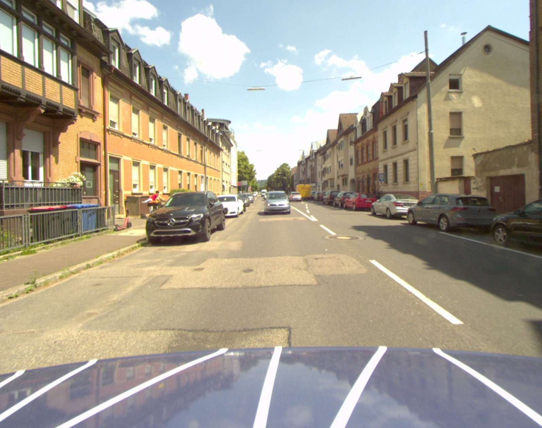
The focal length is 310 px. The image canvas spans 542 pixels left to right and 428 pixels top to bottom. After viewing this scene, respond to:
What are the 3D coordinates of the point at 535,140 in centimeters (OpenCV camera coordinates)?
(1035, -288, 1159)

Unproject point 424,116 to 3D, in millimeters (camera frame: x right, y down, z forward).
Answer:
(11066, -7052, 21457)

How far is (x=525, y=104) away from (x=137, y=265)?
89.1 feet

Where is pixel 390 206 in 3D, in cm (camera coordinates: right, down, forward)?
(662, -45, 1678)

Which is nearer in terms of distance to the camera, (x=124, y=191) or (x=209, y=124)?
(x=124, y=191)

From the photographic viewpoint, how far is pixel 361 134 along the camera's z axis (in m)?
37.0

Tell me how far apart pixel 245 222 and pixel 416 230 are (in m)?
8.46

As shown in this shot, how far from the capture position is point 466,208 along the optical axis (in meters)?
10.8

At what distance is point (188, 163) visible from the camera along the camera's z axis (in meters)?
28.8

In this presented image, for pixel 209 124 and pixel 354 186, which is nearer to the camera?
pixel 209 124

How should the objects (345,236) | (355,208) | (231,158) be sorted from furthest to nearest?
1. (231,158)
2. (355,208)
3. (345,236)

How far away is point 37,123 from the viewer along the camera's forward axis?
11.2 meters

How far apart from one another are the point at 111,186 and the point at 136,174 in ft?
8.33

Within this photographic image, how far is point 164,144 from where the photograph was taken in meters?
23.4

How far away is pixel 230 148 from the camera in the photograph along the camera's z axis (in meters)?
55.9

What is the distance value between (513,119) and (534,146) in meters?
12.9

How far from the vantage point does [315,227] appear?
13512 millimetres

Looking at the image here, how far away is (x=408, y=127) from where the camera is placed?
23201 millimetres

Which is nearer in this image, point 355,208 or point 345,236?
point 345,236

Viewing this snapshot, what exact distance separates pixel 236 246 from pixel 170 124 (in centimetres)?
1790

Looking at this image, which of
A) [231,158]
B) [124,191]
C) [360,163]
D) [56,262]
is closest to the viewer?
[56,262]

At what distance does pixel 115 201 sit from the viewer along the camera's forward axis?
1690 cm

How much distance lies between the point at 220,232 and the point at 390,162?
66.4 feet
